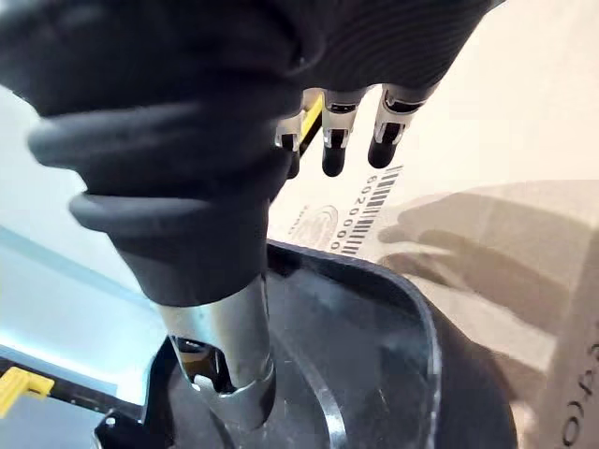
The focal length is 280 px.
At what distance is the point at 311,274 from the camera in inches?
6.66

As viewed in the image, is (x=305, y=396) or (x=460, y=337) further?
(x=305, y=396)

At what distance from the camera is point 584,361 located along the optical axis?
82mm

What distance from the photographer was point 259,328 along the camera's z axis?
7.5 cm

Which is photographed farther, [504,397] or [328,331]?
[328,331]

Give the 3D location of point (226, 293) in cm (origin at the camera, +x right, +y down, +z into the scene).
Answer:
(-1.5, 1.3, 6.5)

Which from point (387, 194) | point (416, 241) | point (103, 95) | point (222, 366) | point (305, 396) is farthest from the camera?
point (387, 194)

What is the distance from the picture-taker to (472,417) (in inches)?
2.90

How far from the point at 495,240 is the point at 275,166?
0.107 metres

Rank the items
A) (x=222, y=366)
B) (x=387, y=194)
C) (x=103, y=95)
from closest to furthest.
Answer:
(x=103, y=95)
(x=222, y=366)
(x=387, y=194)

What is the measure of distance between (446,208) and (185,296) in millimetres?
141

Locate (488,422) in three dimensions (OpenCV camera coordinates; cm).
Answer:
(5.2, 5.0, 7.5)

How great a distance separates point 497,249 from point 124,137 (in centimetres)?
13.3

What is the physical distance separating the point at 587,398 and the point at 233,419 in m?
0.103

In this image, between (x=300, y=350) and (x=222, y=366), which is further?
(x=300, y=350)

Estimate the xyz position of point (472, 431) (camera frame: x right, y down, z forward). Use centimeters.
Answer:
(4.5, 4.9, 7.1)

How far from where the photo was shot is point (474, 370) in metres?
0.082

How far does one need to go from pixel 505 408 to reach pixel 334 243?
0.157m

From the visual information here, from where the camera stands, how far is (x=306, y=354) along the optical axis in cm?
14.2

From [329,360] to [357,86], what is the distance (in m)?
0.113

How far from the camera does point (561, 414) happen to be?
7.8 centimetres

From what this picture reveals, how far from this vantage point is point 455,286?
0.122 metres

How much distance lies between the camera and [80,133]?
0.047 metres
